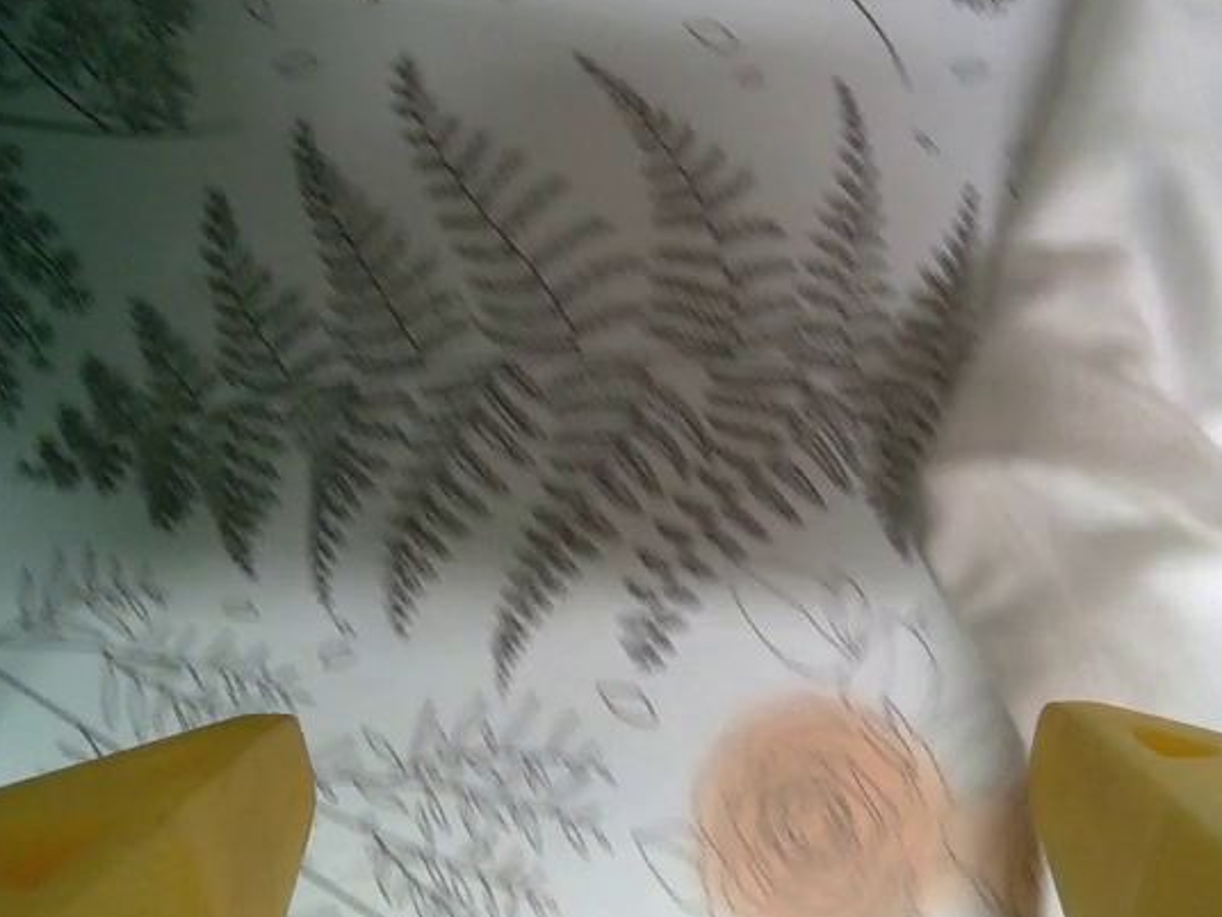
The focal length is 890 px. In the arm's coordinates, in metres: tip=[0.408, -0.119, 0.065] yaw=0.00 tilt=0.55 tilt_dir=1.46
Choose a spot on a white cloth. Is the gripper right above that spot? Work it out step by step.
White cloth: pixel (1150, 530)
Spot straight below the gripper: (648, 670)
Error right in the picture ~ 0.082 m
Error up in the picture ~ 0.021 m
Picture right, in the arm's axes = (cos(yaw), sin(yaw)) = (cos(0.00), sin(0.00)) = (1.000, 0.000)
Picture up, in the arm's axes = (-sin(yaw), cos(yaw)) = (0.000, 1.000)
Move = error right * picture right + error up * picture up = 0.082 * (1.000, 0.000) + 0.021 * (0.000, 1.000) = (0.082, 0.021) m
Goal = tip + move = (0.408, -0.119) + (0.082, 0.021) = (0.490, -0.098) m
Distance to move = sqrt(0.082**2 + 0.021**2) = 0.085 m
Lined up (within 0.02 m)? 0.085 >= 0.02, so no
